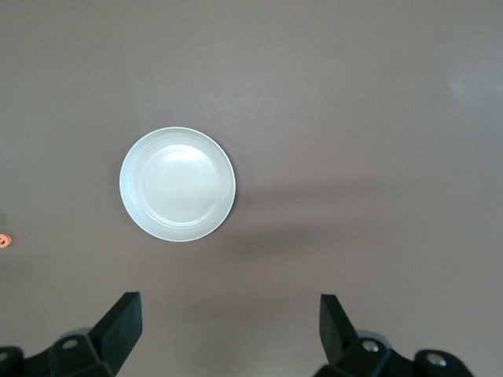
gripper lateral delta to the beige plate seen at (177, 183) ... 4.7 in to the left
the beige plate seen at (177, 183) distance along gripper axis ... 15.0 in
